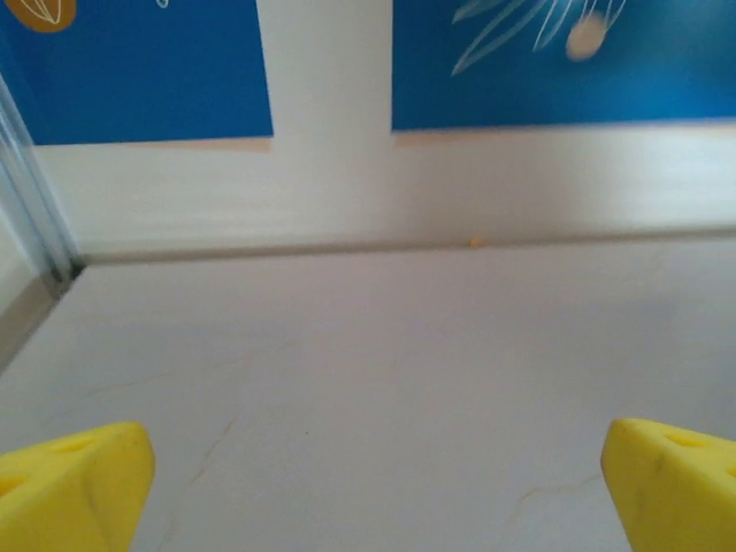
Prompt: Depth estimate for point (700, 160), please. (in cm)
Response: 50.9 cm from the camera.

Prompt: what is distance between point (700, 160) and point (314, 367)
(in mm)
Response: Roughly 489 mm.

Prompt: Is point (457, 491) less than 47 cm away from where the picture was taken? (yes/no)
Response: yes

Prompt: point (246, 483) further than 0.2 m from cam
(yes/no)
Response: yes

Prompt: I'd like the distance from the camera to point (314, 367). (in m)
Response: Approximately 0.381 m.

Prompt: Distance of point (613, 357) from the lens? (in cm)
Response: Maybe 38.4 cm.

